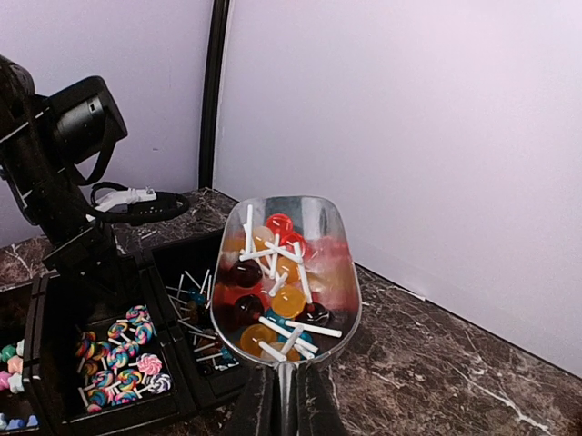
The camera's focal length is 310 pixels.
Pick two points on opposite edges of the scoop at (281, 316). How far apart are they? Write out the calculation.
Real size ≈ 5.6 cm
Edge pixels: (211, 316), (359, 316)
Size in pixels = 359 - 211 = 148 px
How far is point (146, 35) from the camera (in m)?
0.566
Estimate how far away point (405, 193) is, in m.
0.517
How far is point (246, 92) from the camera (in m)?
0.696
